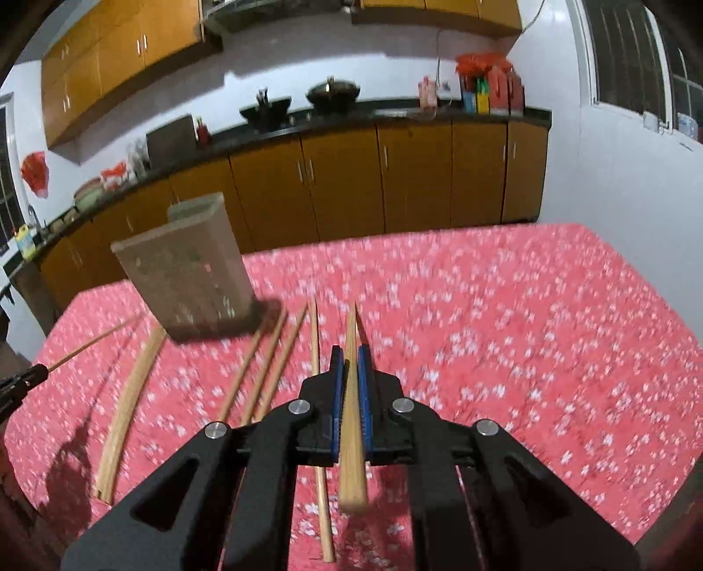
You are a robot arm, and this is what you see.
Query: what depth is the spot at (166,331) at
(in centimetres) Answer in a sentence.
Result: The spot at (166,331) has a depth from the camera of 27.8 cm.
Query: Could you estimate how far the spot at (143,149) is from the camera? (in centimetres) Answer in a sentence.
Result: The estimated depth of the spot at (143,149) from the camera is 136.9 cm.
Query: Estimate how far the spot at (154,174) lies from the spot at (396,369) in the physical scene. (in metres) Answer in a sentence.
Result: The distance separating the spot at (396,369) and the spot at (154,174) is roughly 1.576 m.
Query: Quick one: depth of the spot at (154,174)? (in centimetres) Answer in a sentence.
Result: Along the camera's viewing axis, the spot at (154,174) is 110.9 cm out.
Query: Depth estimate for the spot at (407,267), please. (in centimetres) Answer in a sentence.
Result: Measured from the camera, the spot at (407,267) is 35.3 cm away.
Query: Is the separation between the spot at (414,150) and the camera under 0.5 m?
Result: nope
